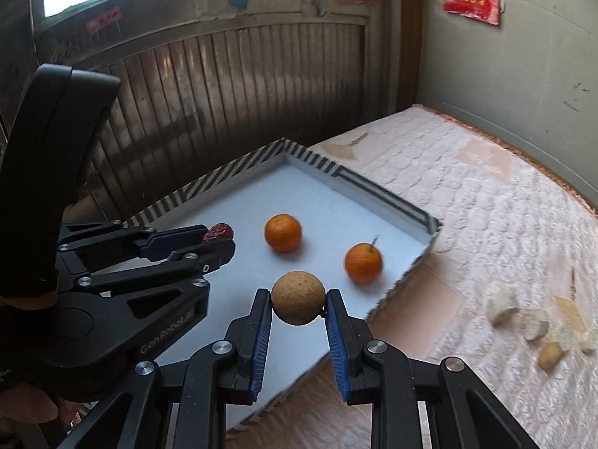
The breadth of the round tan fruit is about 24 mm.
The round tan fruit sits 109 mm from the camera.
